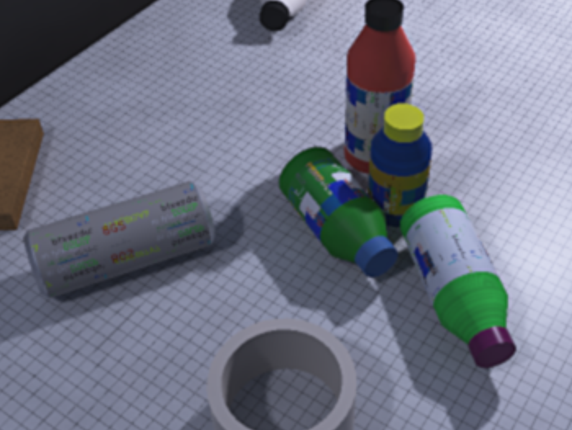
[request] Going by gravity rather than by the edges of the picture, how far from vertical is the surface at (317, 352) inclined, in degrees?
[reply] 0
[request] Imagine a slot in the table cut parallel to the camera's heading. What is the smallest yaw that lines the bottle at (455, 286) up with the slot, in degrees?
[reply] 10
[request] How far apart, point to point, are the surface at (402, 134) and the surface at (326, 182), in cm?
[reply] 7
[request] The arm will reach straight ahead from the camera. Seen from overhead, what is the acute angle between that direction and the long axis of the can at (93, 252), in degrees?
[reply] 69
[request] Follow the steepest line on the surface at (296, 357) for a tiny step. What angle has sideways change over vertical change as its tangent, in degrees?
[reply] 0
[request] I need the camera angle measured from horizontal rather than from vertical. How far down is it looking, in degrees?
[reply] 47
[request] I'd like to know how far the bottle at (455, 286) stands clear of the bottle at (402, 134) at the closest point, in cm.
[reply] 2
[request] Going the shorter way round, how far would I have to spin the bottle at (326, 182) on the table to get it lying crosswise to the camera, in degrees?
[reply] 61
